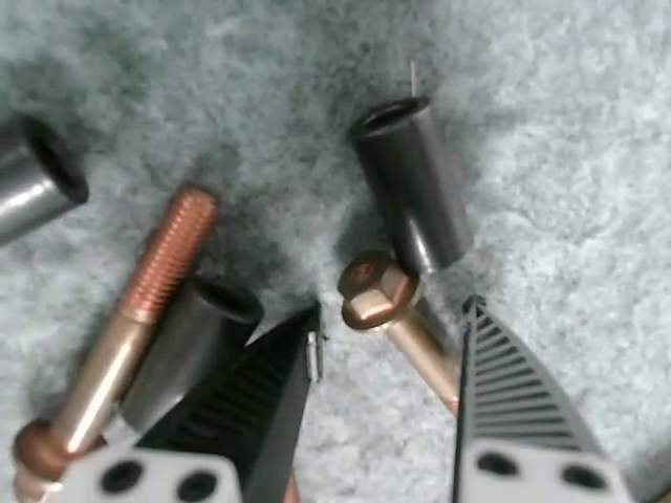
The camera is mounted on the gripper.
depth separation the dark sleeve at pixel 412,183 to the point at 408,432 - 4.4 cm
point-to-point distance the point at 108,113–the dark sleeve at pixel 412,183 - 6.0 cm
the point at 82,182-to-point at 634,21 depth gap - 2.1 cm
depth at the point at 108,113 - 9.0 cm
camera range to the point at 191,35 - 8.9 cm
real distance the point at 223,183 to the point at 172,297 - 2.6 cm
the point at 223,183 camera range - 10.0 cm
